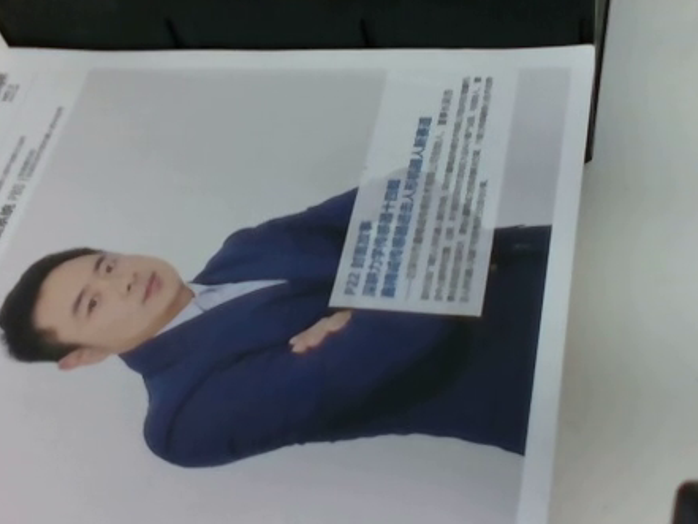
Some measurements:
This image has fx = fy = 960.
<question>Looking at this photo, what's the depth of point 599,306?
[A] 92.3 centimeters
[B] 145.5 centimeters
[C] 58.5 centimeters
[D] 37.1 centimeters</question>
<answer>D</answer>
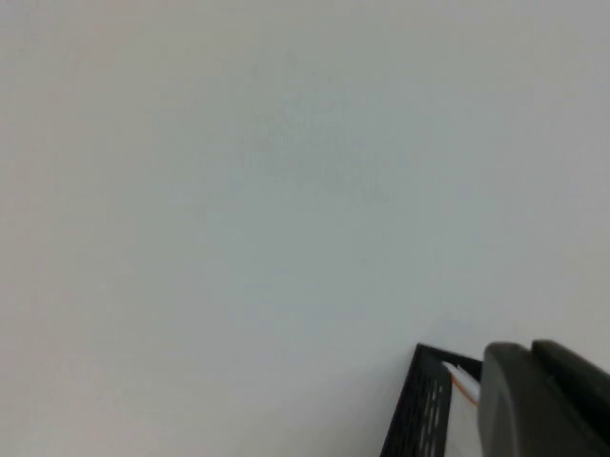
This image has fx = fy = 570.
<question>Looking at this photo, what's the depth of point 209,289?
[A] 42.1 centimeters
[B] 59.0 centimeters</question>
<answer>B</answer>
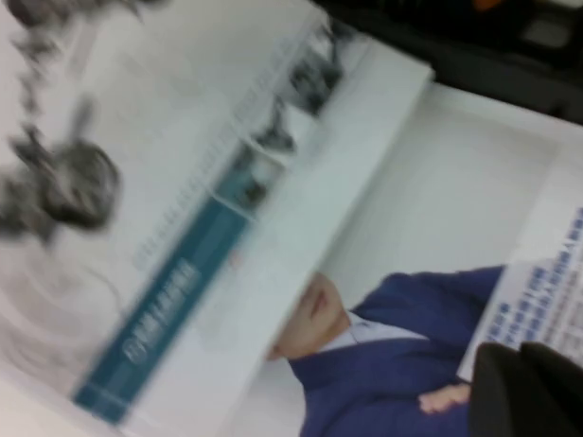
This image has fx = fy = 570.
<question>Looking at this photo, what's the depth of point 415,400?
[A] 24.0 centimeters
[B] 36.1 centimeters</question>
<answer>A</answer>
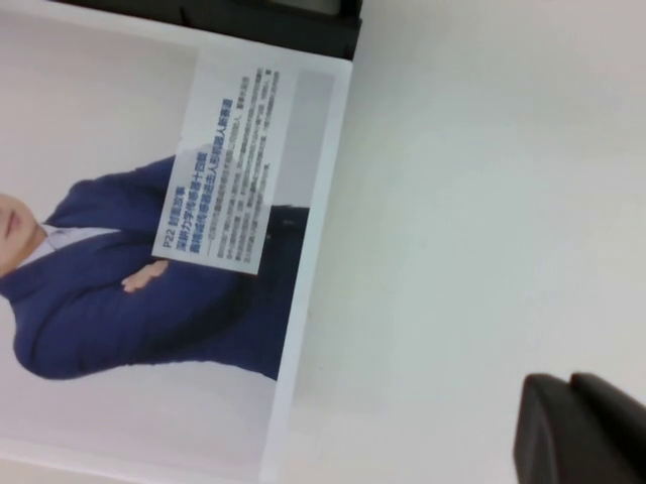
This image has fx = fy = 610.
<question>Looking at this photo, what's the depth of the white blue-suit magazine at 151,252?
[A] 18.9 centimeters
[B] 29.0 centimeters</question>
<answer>B</answer>
